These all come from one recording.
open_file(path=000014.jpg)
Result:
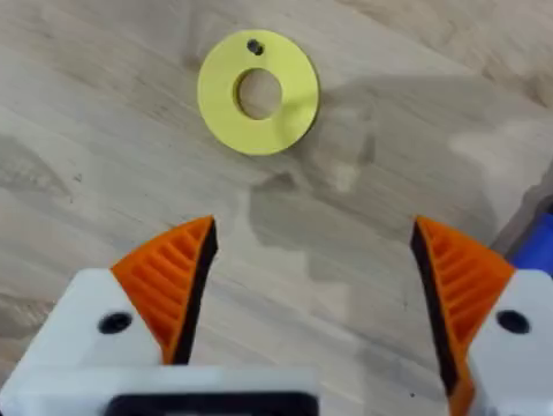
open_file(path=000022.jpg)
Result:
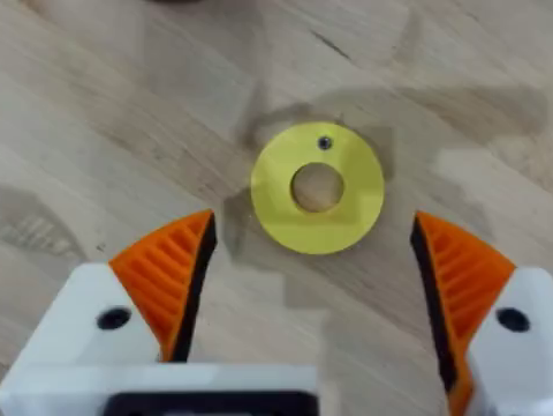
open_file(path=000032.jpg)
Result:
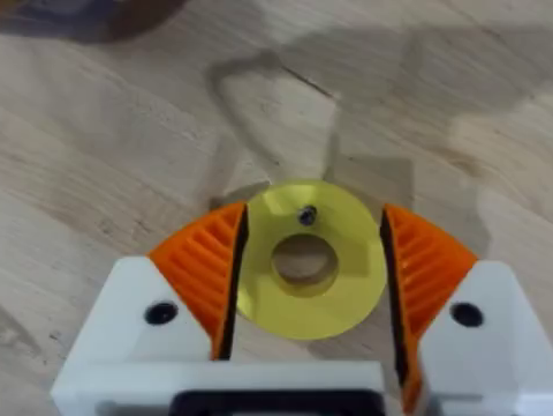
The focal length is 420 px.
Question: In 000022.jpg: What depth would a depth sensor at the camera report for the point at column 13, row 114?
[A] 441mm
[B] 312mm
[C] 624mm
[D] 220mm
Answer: [B]

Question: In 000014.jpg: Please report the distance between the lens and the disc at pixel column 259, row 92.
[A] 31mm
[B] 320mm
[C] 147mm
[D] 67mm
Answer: [B]

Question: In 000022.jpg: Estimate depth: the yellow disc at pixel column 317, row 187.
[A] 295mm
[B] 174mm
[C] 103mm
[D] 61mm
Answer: [A]

